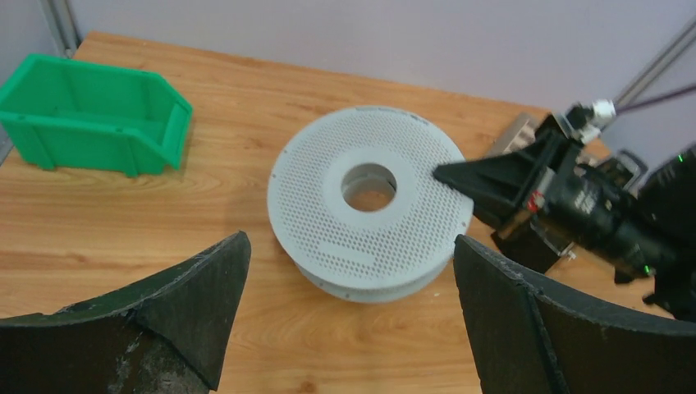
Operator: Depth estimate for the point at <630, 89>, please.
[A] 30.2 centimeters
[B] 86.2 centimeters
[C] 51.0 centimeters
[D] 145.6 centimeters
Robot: B
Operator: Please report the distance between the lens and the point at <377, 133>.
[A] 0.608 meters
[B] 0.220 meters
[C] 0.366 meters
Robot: C
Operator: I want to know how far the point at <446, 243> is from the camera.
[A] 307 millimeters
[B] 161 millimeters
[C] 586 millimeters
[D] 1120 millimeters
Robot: A
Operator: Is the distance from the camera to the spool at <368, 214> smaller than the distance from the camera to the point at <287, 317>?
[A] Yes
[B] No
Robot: A
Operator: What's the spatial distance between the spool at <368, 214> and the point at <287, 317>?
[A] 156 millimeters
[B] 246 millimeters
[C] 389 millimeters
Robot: A
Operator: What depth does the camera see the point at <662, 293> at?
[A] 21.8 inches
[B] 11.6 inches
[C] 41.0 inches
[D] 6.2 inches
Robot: B
